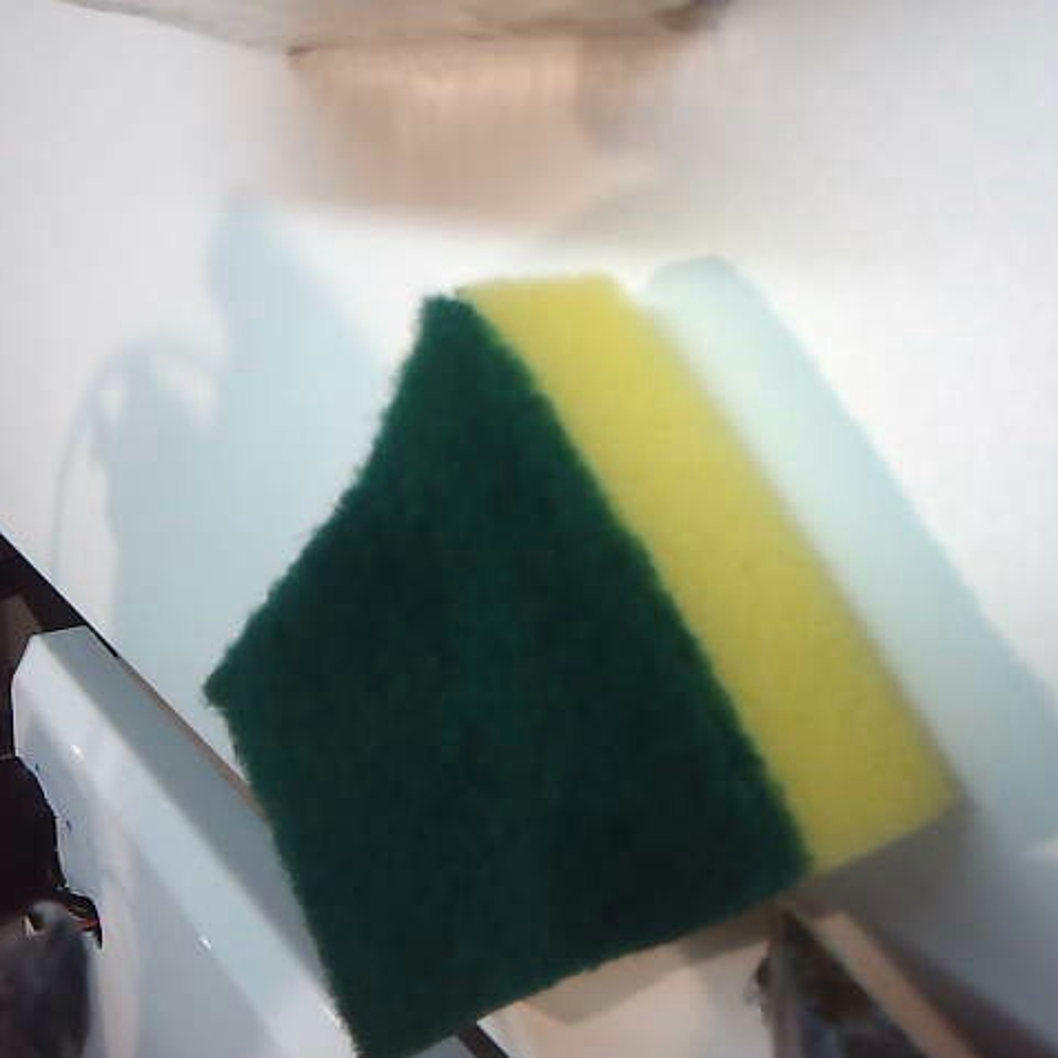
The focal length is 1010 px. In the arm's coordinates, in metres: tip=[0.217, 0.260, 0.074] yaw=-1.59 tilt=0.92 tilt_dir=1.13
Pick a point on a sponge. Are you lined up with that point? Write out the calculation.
Sponge: pixel (537, 690)
Spot straight below the gripper: (598, 848)
Error right in the image ≈ -0.009 m
Error up in the image ≈ 0.015 m
Image right, in the arm's axes = (cos(yaw), sin(yaw)) = (cos(-1.59), sin(-1.59)) = (-0.019, -1.000)
Image up, in the arm's axes = (-sin(yaw), cos(yaw)) = (1.000, -0.019)
Move = error right * image right + error up * image up = -0.009 * (-0.019, -1.000) + 0.015 * (1.000, -0.019) = (0.015, 0.009) m
New position = tip + move = (0.217, 0.260) + (0.015, 0.009) = (0.232, 0.269) m
Distance to move = sqrt(0.015^2 + 0.009^2) = 0.017 m
Lined up (within 0.02 m)? 0.017 < 0.02, so yes
